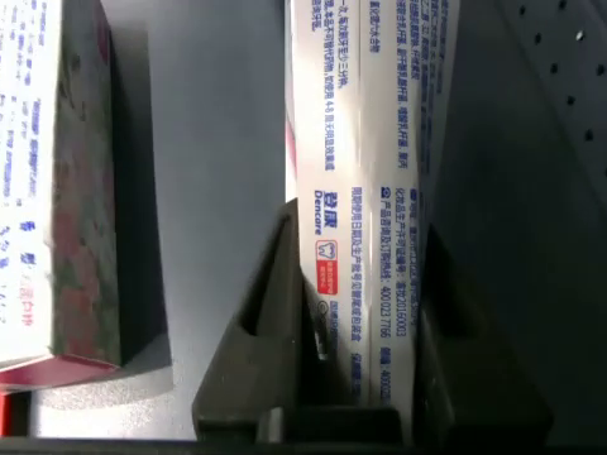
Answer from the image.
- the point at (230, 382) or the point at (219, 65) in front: The point at (230, 382).
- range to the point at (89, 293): 149 millimeters.
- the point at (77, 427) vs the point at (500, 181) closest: The point at (77, 427).
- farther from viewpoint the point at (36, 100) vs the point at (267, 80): The point at (267, 80).
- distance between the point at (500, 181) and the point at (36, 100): 224 millimeters.
